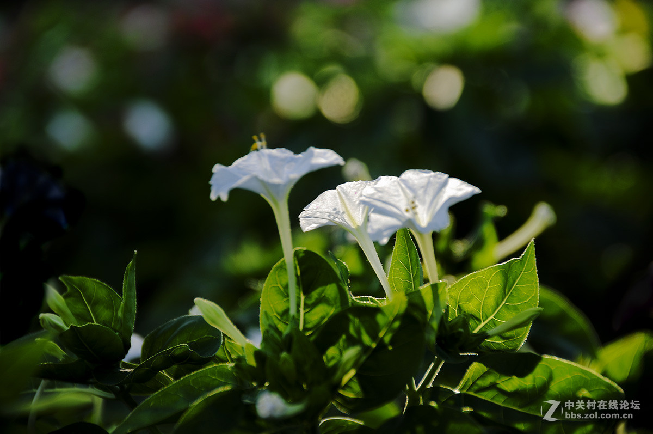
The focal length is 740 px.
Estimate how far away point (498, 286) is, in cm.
17.7
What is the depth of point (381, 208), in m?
0.17
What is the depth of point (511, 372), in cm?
17.4
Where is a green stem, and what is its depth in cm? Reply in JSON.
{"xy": [286, 248], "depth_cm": 17.8}
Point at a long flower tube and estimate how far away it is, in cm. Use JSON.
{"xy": [346, 219], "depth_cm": 18.7}
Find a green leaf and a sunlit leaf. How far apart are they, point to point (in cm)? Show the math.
Green leaf: at (535, 381), depth ≈ 17.5 cm
Sunlit leaf: at (497, 299), depth ≈ 17.7 cm
Gap in the image plane ≈ 2.1 cm
Depth gap = 17.7 - 17.5 = 0.2 cm
Straight-line distance = sqrt(gap in the image plane^2 + depth gap^2) = sqrt(2.1^2 + 0.2^2) = 2.1 cm
